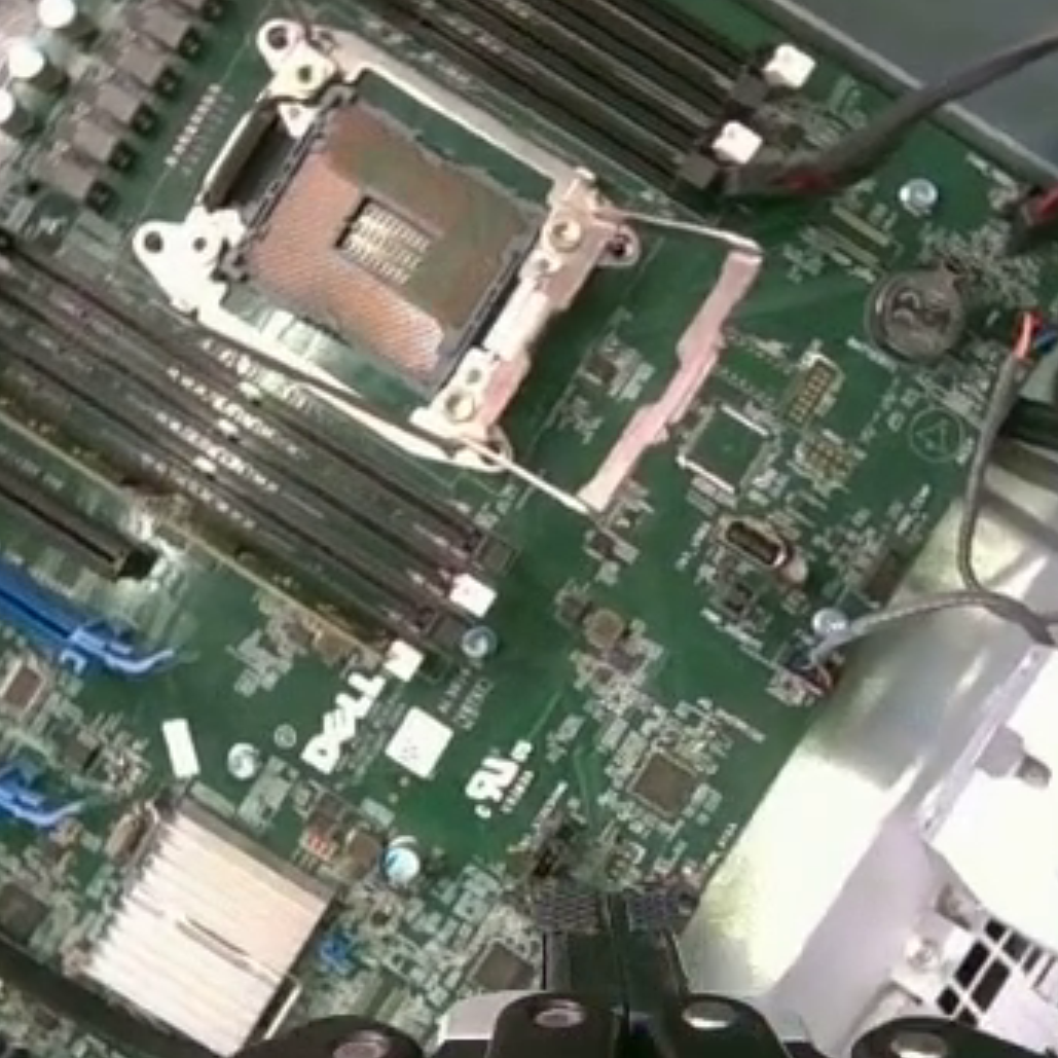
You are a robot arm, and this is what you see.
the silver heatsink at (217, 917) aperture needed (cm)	4.1
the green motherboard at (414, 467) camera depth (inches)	11.2
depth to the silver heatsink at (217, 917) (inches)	10.9
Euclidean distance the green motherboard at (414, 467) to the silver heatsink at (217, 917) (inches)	4.4
